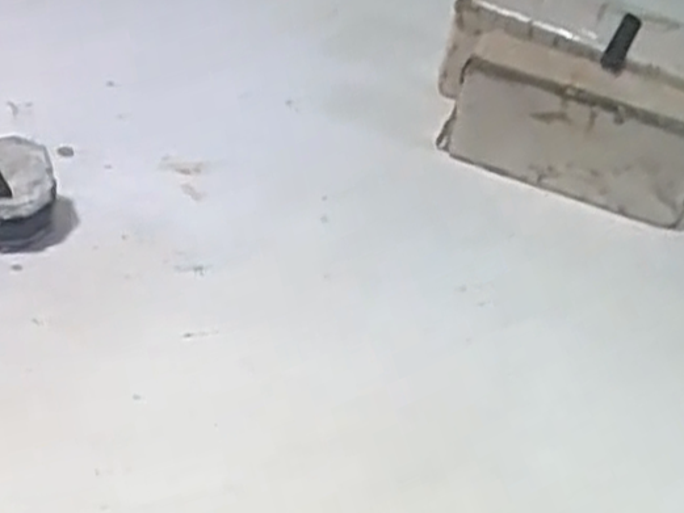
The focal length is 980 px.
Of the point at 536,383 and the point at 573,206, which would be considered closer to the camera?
the point at 536,383

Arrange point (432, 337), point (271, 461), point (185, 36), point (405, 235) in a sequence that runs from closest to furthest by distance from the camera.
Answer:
point (271, 461) < point (432, 337) < point (405, 235) < point (185, 36)

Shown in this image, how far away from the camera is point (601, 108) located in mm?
786

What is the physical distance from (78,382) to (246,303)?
13.4 cm

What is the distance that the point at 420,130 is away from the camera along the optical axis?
0.90 m

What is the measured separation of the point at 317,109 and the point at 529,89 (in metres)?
0.20

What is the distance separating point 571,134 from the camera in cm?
81.0

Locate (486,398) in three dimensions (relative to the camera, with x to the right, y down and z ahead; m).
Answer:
(0.098, 0.096, 0.665)

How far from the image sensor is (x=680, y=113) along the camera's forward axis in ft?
2.59

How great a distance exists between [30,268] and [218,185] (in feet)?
0.55

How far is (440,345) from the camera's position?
699mm

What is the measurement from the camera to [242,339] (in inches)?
27.14

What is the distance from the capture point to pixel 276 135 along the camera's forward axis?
0.88 meters

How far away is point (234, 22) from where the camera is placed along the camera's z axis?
3.179 feet

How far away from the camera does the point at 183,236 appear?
76.1 centimetres

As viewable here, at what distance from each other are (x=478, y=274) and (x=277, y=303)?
15.8cm

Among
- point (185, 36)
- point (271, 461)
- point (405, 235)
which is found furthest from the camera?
point (185, 36)

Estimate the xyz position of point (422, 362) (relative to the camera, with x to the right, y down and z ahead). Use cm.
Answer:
(5.6, 7.4, 68.5)

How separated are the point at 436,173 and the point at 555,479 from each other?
1.066ft

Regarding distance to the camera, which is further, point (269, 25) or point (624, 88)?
point (269, 25)

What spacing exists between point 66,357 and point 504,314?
0.32 meters

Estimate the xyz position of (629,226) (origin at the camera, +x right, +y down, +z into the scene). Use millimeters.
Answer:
(241, -25, 826)

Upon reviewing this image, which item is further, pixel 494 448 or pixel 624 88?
pixel 624 88
